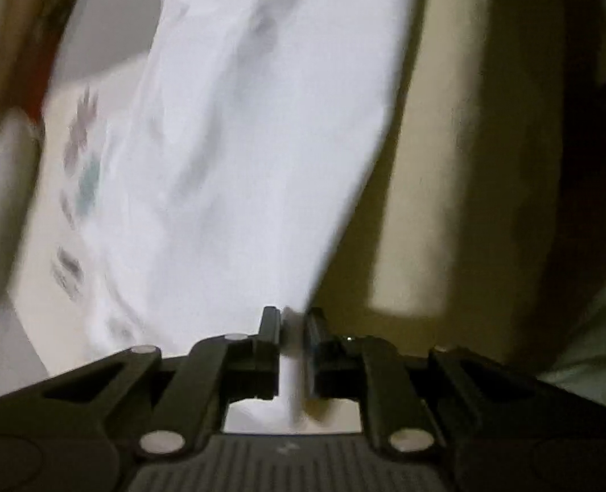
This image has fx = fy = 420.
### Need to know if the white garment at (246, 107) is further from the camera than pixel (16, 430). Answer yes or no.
yes

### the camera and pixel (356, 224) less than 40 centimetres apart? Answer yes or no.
yes

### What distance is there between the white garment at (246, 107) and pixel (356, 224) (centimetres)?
~8.5 centimetres

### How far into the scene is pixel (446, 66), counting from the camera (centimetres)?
~13.6 centimetres

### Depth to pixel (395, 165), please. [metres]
~0.140 metres

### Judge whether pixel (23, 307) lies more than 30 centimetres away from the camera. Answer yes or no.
yes

